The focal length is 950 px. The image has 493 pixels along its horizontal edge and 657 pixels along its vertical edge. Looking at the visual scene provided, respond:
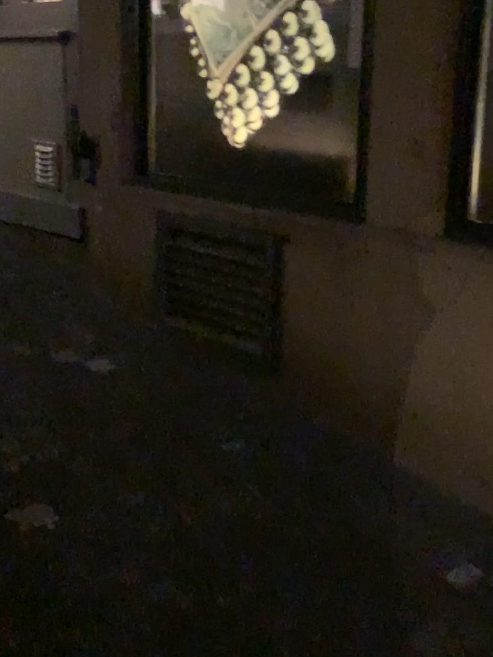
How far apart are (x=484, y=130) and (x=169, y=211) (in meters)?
1.32

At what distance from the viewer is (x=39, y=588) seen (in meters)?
2.06

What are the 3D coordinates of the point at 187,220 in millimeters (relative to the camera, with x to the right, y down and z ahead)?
(-203, -374, 3286)

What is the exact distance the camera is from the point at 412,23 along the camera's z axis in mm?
2446

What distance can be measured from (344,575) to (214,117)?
1673 millimetres

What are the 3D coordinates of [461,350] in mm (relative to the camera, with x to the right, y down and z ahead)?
(560, 58, 2450)

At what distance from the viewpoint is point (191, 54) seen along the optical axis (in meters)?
3.23

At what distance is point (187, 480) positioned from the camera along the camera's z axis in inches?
99.8

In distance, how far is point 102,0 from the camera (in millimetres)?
3658

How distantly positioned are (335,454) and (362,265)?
544 mm

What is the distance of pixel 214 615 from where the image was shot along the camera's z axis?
6.59ft

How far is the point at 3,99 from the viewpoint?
4.33 metres

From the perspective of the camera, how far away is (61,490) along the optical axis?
8.02 ft

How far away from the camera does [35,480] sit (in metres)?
2.47

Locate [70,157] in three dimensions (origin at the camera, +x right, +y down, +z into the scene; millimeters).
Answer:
(-732, -715, 3981)

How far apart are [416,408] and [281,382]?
55 cm

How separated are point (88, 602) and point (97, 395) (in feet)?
3.36
